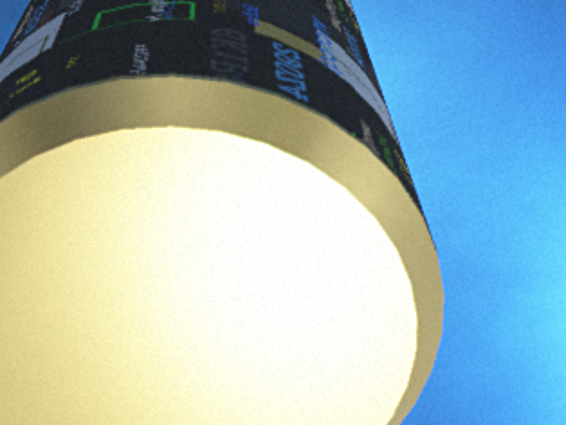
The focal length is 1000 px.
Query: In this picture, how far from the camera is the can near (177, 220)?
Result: Looks like 109 mm.
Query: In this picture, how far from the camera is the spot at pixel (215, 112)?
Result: Looks like 105 mm.
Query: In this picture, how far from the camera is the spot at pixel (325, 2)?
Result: Looks like 152 mm.
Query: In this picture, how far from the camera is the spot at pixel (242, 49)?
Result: Looks like 115 mm.
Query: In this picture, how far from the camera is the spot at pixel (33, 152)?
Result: Looks like 105 mm.
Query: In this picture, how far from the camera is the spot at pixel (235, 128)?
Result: Looks like 105 mm.
